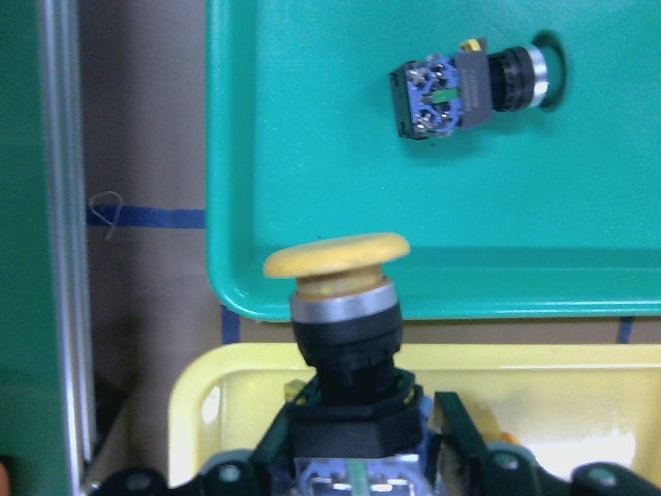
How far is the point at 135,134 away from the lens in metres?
0.230

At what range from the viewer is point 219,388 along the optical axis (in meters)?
0.258

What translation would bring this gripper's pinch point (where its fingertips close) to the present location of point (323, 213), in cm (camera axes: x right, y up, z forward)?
(-1.6, 7.6, 8.9)

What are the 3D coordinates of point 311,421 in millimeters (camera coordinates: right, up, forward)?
(-6, -45, 125)

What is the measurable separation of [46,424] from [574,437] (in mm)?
292

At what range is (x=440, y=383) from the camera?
0.279m

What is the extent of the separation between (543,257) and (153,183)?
0.698 ft

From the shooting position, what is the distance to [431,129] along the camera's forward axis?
0.730ft

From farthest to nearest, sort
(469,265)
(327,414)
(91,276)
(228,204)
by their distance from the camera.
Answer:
1. (469,265)
2. (91,276)
3. (228,204)
4. (327,414)

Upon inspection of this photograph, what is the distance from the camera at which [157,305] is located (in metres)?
0.250

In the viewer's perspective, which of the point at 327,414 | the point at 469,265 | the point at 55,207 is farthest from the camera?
the point at 469,265

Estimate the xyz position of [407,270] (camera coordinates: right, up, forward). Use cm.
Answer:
(4.0, -1.2, 25.9)

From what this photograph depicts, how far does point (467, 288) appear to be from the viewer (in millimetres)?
253

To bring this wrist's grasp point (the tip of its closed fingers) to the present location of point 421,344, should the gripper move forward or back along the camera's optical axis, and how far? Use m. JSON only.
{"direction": "forward", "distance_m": 0.083}

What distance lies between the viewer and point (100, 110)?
0.741ft

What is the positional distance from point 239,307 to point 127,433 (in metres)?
0.103

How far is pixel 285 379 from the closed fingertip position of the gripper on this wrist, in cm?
11.4

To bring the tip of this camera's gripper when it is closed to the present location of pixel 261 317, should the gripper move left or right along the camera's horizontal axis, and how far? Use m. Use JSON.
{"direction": "left", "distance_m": 0.046}

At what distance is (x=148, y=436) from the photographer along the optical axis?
26.6 cm

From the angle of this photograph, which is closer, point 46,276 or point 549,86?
point 46,276

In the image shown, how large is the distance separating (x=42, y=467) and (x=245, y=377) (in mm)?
102

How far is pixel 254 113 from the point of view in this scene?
233 millimetres

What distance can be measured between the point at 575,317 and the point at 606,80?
0.435 feet

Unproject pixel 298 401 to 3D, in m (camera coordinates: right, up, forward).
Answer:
(-0.009, -0.043, 0.134)

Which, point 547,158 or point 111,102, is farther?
point 547,158

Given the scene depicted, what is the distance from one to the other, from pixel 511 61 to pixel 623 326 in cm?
17.5

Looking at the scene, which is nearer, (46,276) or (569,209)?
(46,276)
